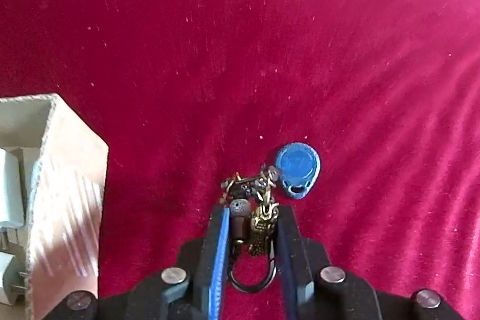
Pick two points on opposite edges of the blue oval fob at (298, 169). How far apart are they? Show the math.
True size ≈ 3.1 cm
Edge pixels: (289, 143), (307, 192)
Size in pixels = √((307 − 289)² + (192 − 143)²) = 52 px
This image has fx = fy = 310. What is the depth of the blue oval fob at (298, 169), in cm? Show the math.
Depth = focal length × true size / size in pixels = 310 × 3.1 / 52 = 18.5 cm
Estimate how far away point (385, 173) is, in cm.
18.5
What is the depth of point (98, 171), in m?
0.171
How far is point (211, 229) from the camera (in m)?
0.096
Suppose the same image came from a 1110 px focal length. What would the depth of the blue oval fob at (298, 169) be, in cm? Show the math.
Depth = focal length × true size / size in pixels = 1110 × 3.1 / 52 = 66.2 cm
